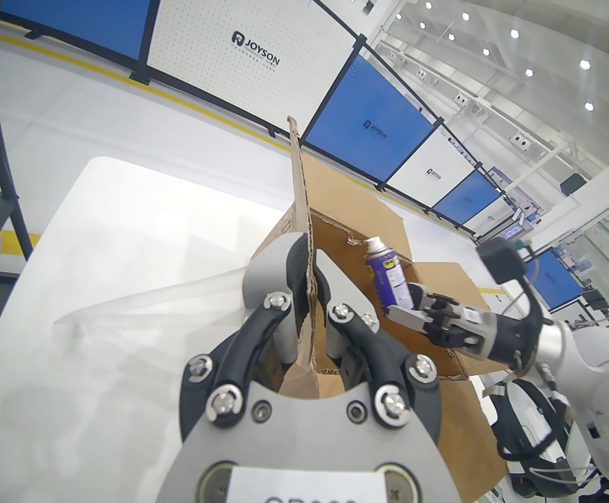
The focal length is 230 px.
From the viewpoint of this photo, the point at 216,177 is 156.8 cm away.
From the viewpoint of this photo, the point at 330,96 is 221.0 cm away.
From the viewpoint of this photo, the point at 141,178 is 42.2 cm away.
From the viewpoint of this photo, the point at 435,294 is 32.0 cm away.
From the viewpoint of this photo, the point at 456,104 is 571.3 cm away.
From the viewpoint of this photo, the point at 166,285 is 33.9 cm away.
